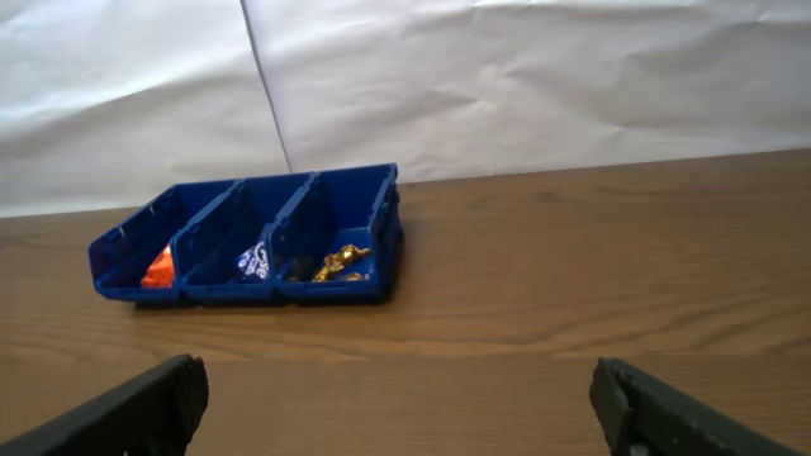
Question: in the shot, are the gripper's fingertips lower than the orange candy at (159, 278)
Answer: Yes.

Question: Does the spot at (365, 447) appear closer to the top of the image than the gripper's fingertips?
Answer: No.

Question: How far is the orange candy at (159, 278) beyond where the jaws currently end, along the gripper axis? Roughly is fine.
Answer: Looks like 11 inches.

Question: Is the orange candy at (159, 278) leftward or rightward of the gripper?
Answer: Easy: left.

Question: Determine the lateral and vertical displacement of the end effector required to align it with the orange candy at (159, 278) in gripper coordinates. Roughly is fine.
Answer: The gripper should go 10 inches to the left and 7 inches down.

